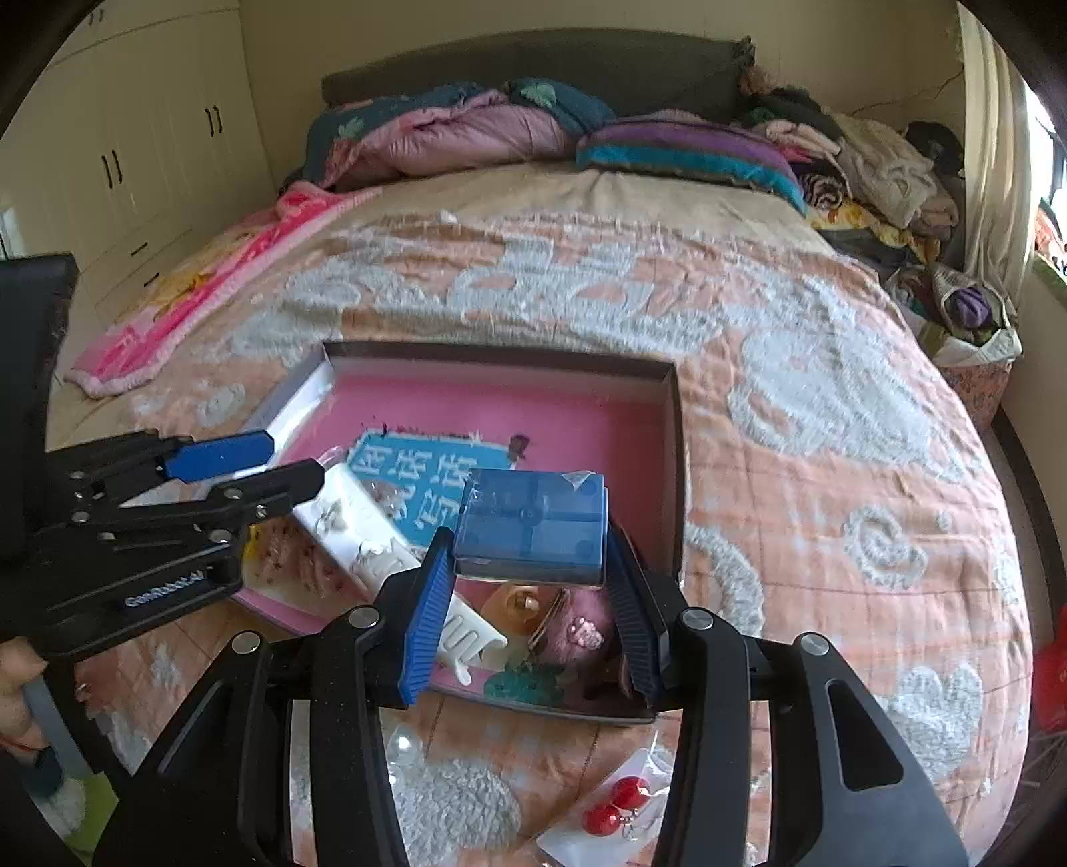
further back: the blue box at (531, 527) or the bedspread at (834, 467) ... bedspread
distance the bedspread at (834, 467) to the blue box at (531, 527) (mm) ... 258
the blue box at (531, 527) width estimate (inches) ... 1.5
